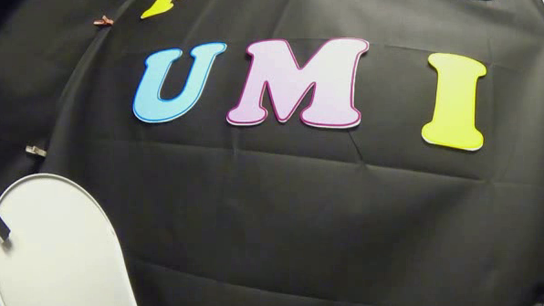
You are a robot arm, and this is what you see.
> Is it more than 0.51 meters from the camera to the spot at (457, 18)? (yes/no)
Yes
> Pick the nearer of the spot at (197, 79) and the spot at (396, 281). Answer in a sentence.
Between the spot at (197, 79) and the spot at (396, 281), the one that comes first in depth is the spot at (396, 281).
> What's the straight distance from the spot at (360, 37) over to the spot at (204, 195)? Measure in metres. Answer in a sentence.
The Euclidean distance from the spot at (360, 37) to the spot at (204, 195) measures 0.660 meters.
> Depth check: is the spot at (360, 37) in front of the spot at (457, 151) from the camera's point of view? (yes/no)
No
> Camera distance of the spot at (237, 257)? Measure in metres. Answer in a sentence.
The z-distance from the camera to the spot at (237, 257) is 0.689 meters.
